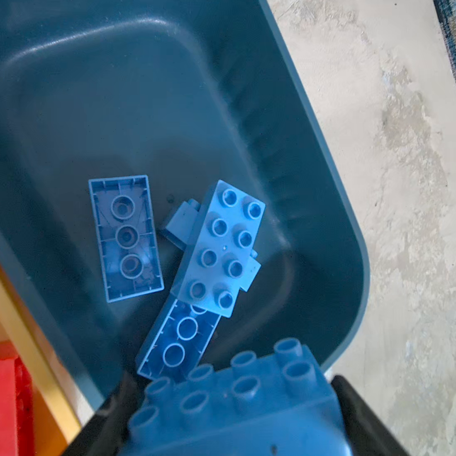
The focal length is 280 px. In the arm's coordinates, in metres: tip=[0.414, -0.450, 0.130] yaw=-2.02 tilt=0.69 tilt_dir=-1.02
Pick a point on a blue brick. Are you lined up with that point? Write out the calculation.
Blue brick: pixel (235, 428)
Where the gripper would land, going straight down: (234, 388)
Error right in the picture ≈ -0.007 m
Error up in the picture ≈ -0.001 m
Picture right, in the arm's axes = (cos(yaw), sin(yaw)) = (cos(-2.02), sin(-2.02)) = (-0.434, -0.901)
Picture up, in the arm's axes = (-sin(yaw), cos(yaw)) = (0.901, -0.434)
Move = error right × picture right + error up × picture up = -0.007 × (-0.434, -0.901) + (-0.001) × (0.901, -0.434) = (0.002, 0.007) m
Target = tip + move = (0.414, -0.450) + (0.002, 0.007) = (0.416, -0.443) m
Length of the move = √(0.002² + 0.007²) = 0.007 m
Lined up (within 0.02 m)? 0.007 < 0.02, so yes
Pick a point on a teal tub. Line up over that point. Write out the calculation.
Teal tub: pixel (63, 96)
Where the gripper would land, going straight down: (234, 388)
Error right in the picture ≈ -0.067 m
Error up in the picture ≈ 0.131 m
Picture right, in the arm's axes = (cos(yaw), sin(yaw)) = (cos(-2.02), sin(-2.02)) = (-0.434, -0.901)
Picture up, in the arm's axes = (-sin(yaw), cos(yaw)) = (0.901, -0.434)
Move = error right × picture right + error up × picture up = -0.067 × (-0.434, -0.901) + 0.131 × (0.901, -0.434) = (0.147, 0.004) m
Target = tip + move = (0.414, -0.450) + (0.147, 0.004) = (0.561, -0.446) m
Length of the move = √(0.147² + 0.004²) = 0.147 m
Lined up before moving (within 0.02 m)? 0.147 ≥ 0.02, so no
